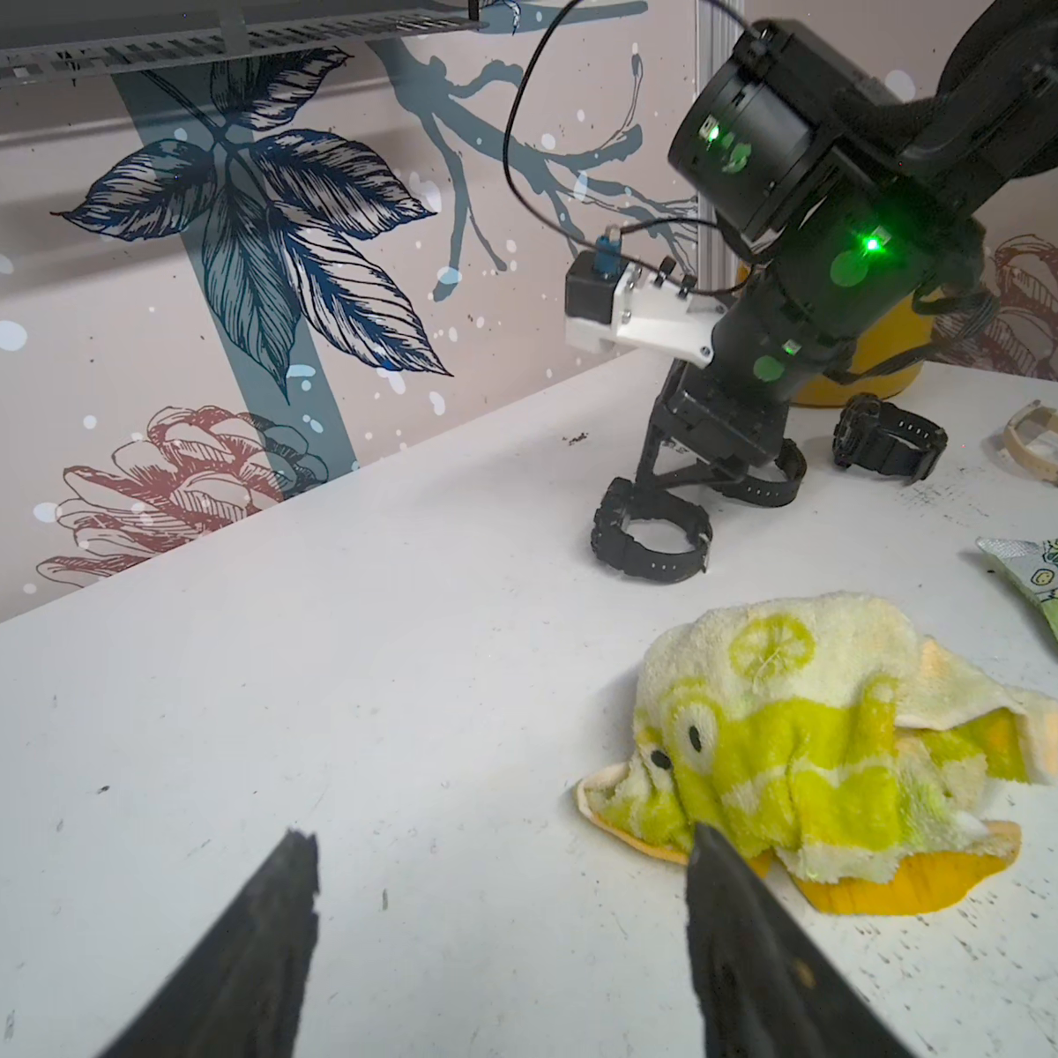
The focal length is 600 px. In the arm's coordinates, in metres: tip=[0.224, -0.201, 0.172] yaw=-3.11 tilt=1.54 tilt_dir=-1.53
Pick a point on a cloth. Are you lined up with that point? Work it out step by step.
Cloth: at (826, 736)
Going straight down, the gripper lands: below the image
Error right in the image: about 0.104 m
Error up in the image: about 0.093 m
Image right, in the arm's axes = (cos(yaw), sin(yaw)) = (cos(-3.11), sin(-3.11)) = (-1.000, -0.032)
Image up, in the arm's axes = (-sin(yaw), cos(yaw)) = (0.032, -1.000)
Move = error right * image right + error up * image up = 0.104 * (-1.000, -0.032) + 0.093 * (0.032, -1.000) = (-0.101, -0.096) m
New position = tip + move = (0.224, -0.201) + (-0.101, -0.096) = (0.123, -0.297) m
Distance to move = sqrt((-0.101)^2 + (-0.096)^2) = 0.139 m
Lined up (within 0.02 m)? 0.139 >= 0.02, so no
